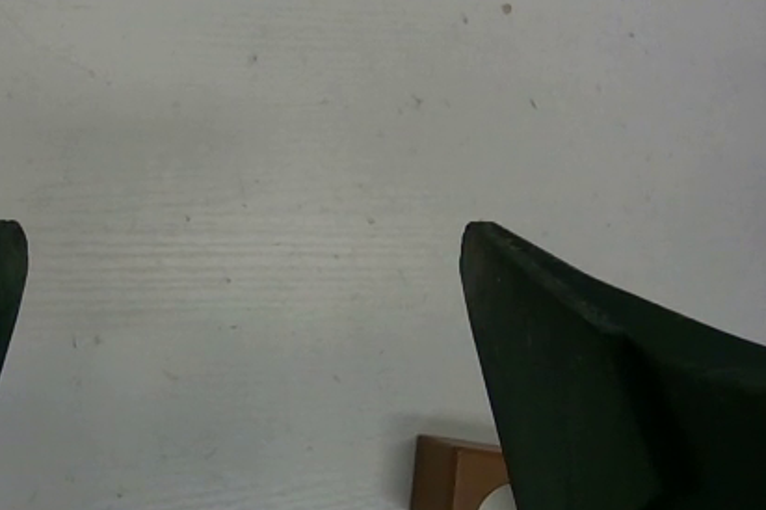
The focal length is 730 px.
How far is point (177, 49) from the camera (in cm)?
29.3
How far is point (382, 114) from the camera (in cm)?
31.2
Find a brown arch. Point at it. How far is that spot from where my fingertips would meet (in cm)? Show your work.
Where the fingertips would meet: at (235, 272), depth ≈ 14.8 cm
Brown arch: at (460, 479), depth ≈ 25.6 cm
Ahead = object depth - fingertip depth = 25.6 - 14.8 = 10.8 cm
Right of the fingertips ≈ 7.4 cm
Down from the fingertips ≈ 9.2 cm
Straight-line distance = sqrt(ahead^2 + right^2 + down^2) = sqrt(10.8^2 + 7.4^2 + 9.2^2) = 16.0 cm
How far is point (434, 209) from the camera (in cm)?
30.9
